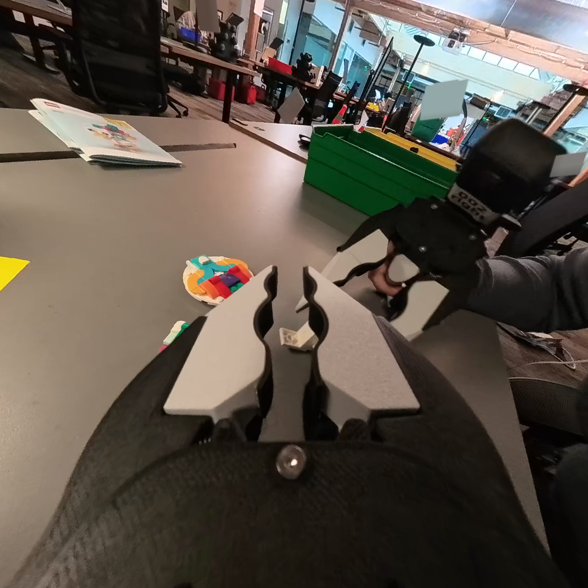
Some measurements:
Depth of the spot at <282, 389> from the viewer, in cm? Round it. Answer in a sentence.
In this image, the depth of the spot at <282, 389> is roughly 18 centimetres.
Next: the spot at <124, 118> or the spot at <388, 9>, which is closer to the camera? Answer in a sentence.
Out of the spot at <124, 118> and the spot at <388, 9>, closest to the camera is the spot at <124, 118>.
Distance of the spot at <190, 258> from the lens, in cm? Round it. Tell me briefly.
The depth at the spot at <190, 258> is 25 centimetres.
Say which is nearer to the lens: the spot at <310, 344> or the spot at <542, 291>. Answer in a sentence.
Between the spot at <310, 344> and the spot at <542, 291>, the one that comes first in depth is the spot at <310, 344>.
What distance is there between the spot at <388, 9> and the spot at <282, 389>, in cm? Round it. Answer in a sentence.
Measured point to point, the spot at <388, 9> and the spot at <282, 389> are 762 centimetres apart.
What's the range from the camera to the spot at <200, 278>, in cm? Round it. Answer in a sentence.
The camera is separated from the spot at <200, 278> by 22 centimetres.
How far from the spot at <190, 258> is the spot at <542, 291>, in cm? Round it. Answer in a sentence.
The real-world distance between the spot at <542, 291> and the spot at <190, 258> is approximately 41 centimetres.
